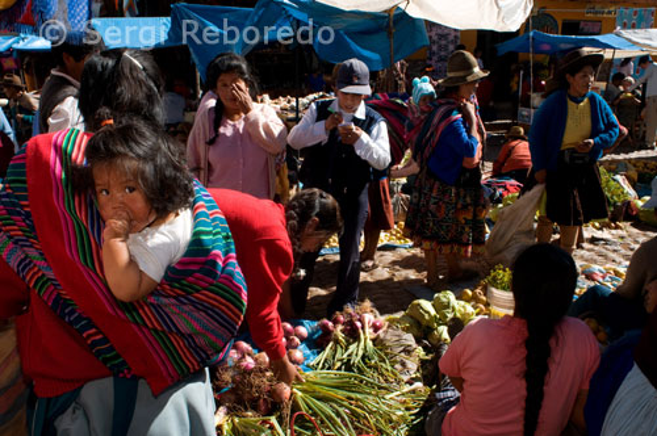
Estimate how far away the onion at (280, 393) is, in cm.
251.8
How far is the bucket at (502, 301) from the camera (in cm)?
365.2
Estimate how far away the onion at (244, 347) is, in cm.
296.5
